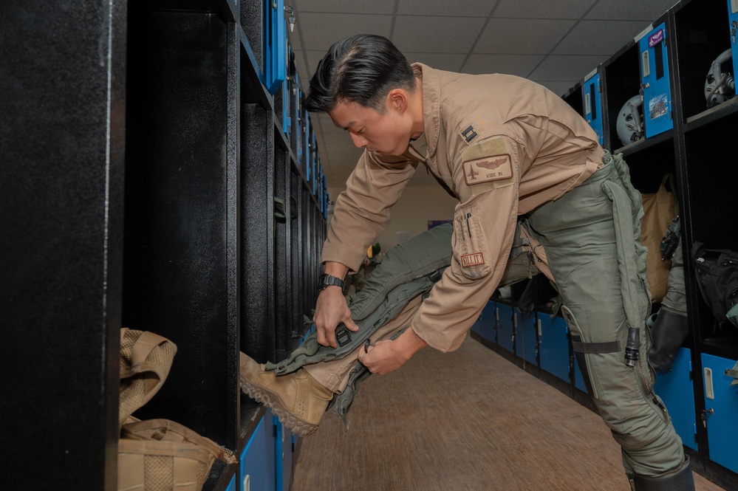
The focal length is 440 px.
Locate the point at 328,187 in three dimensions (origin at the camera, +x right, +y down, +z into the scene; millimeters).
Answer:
(-870, -1234, 9492)

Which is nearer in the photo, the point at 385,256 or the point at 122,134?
the point at 122,134

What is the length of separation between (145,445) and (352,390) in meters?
0.71

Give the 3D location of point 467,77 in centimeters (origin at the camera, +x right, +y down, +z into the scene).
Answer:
(23, -39, 104)

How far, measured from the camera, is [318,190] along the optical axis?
12.5 feet

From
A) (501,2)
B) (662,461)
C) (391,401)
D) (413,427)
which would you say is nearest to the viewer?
(662,461)

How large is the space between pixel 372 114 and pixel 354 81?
0.27ft

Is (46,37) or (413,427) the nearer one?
(46,37)

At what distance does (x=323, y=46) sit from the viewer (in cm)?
366

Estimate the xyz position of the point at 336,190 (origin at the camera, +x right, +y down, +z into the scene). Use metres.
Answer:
(-0.70, -1.18, 9.56)

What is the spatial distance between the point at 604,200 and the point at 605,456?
3.94 ft

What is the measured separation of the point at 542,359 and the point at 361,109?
102 inches

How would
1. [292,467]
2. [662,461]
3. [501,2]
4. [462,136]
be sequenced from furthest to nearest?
[501,2], [292,467], [662,461], [462,136]

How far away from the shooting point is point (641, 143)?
2.05 m

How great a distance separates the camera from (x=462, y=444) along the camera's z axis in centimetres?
190

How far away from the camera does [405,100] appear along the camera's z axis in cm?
102

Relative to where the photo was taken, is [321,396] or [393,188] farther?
[393,188]

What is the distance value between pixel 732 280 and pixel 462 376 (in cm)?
189

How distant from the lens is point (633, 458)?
3.71ft

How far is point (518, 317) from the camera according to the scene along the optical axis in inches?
139

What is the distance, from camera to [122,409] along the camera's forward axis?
47cm

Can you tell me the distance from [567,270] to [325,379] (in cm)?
68

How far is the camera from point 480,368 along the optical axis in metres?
3.46
